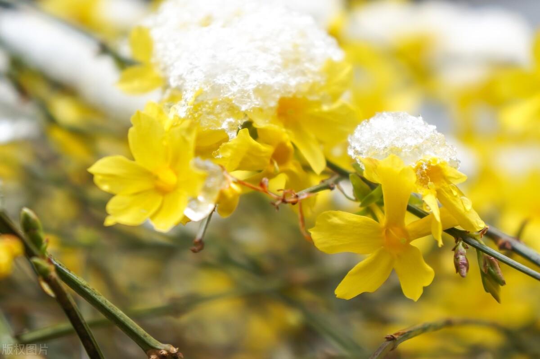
Need depth of the flower bud at (33, 229) from the camera. (in centimetres) Answer in JSON. -> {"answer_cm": 12.7}
Depth reading at the yellow petal at (392, 186), in centimetres? Answer in JSON. -> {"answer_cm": 13.5}
What's the distance to the yellow flower at (380, 235) from the camera position, in centimetres? Answer in JSON. -> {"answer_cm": 14.2}
What distance is the point at (193, 11) from the camera at, in centimetres? Answer in JSON. -> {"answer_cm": 17.7}
Determine whether the point at (153, 170) is located at a distance greater than 6.6 cm from the camera. Answer in JSON. -> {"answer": true}
